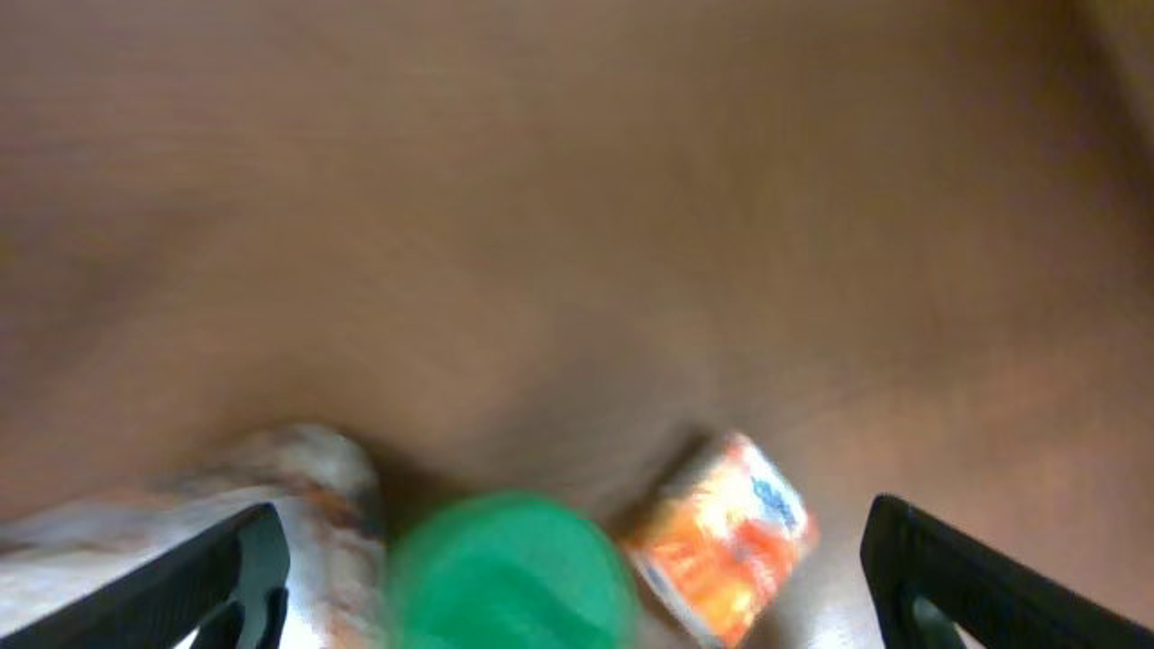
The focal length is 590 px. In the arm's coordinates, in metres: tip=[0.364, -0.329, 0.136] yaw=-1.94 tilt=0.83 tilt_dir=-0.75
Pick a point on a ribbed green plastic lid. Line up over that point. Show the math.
Ribbed green plastic lid: pixel (507, 575)
Where the gripper would land: (485, 522)
Gap right in the picture ≈ 0.006 m
Gap up in the picture ≈ -0.013 m
Picture right, in the arm's axes = (cos(yaw), sin(yaw)) = (cos(-1.94), sin(-1.94)) = (-0.361, -0.933)
Picture up, in the arm's axes = (-sin(yaw), cos(yaw)) = (0.933, -0.361)
Move = gap right · picture right + gap up · picture up = 0.006 · (-0.361, -0.933) + (-0.013) · (0.933, -0.361) = (-0.014, -0.001) m
Target = tip + move = (0.364, -0.329) + (-0.014, -0.001) = (0.350, -0.330) m
Distance to move = √((-0.014)² + (-0.001)²) = 0.014 m
Lined up already (within 0.02 m)? 0.014 < 0.02, so yes
